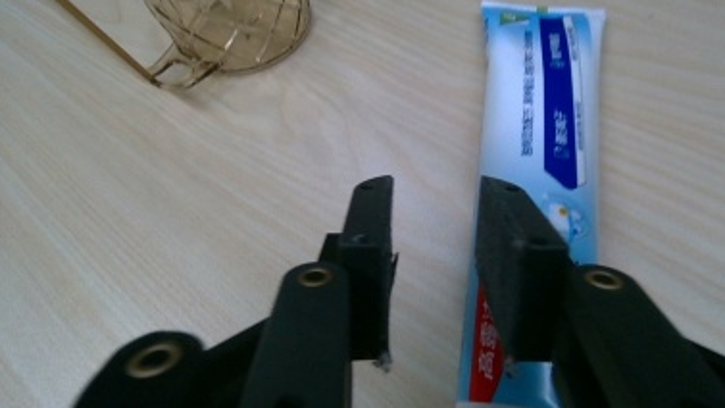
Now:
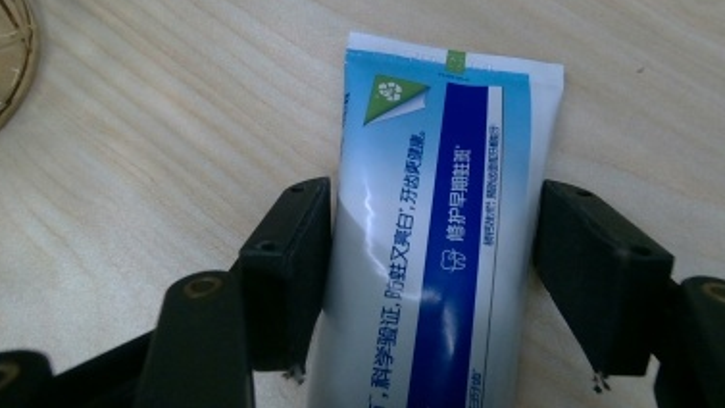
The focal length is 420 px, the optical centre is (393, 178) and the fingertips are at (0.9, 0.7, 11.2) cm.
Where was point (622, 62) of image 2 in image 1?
[639, 13]
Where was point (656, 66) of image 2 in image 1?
[660, 14]
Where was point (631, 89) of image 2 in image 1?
[645, 25]
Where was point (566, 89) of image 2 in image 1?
[607, 23]
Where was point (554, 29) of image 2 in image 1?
out of view
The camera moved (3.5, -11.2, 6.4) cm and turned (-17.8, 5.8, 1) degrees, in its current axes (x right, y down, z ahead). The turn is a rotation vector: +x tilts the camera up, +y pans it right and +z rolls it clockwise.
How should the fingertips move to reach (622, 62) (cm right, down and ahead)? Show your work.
Same point in image 1: (639, 13)
Lens distortion: small
Without the rotation = (639, 13) rotated by (17.8, -5.8, -1) degrees = (621, -154)
Disparity in y = -154 - 62 = -216 px
Pixels from centre = -154 - 178 = -332 px
Depth = (focal length * move down - pixels from centre * move ahead) / disparity = (420 * (-11.2) - (-332) * 6.4) / (-216) = (-4704 - (-2124.8)) / (-216) = -2579.2 / (-216) = 11.9 cm
Right of the camera = (x - centre x) * depth / focal length = (622 - 393) * 11.9 / 420 = 6.5 cm
Down from the camera = (y - centre y) * depth / focal length = (62 - 178) * 11.9 / 420 = -3.3 cm
Offset = (right, down, depth) - fingertips = (6.5, -3.3, 11.9) - (0.9, 0.7, 11.2) = (5.6, -4.0, 0.7) cm
Between the fingers? no
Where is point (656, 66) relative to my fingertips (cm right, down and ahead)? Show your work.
Same point in image 1: (660, 14)
Lens distortion: small
Without the rotation = (660, 14) rotated by (17.8, -5.8, -1) degrees = (643, -151)
Disparity in y = -151 - 66 = -217 px
Pixels from centre = -151 - 178 = -329 px
Depth = (focal length * move down - pixels from centre * move ahead) / disparity = (420 * (-11.2) - (-329) * 6.4) / (-217) = (-4704 - (-2105.6)) / (-217) = -2598.4 / (-217) = 12.0 cm
Right of the camera = (x - centre x) * depth / focal length = (656 - 393) * 12.0 / 420 = 7.5 cm
Down from the camera = (y - centre y) * depth / focal length = (66 - 178) * 12.0 / 420 = -3.2 cm
Offset = (right, down, depth) - fingertips = (7.5, -3.2, 12.0) - (0.9, 0.7, 11.2) = (6.6, -3.9, 0.8) cm
Between the fingers? no
